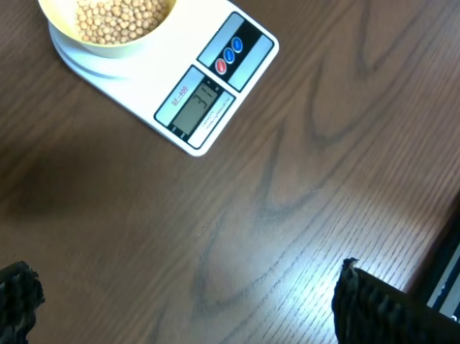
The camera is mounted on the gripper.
finger alignment to the scale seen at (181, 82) ... left by 0.3 inches; up by 0.7 inches
three-part TCP move to the bowl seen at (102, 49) ... left by 2.8 inches; up by 2.0 inches; forward by 8.1 inches
the display side relative to gripper (left/right) ... right
the scale forward separation from the fingertips along the tool axis ... 9.7 inches
the display offset from the gripper tips along pointing direction ... 9.5 inches
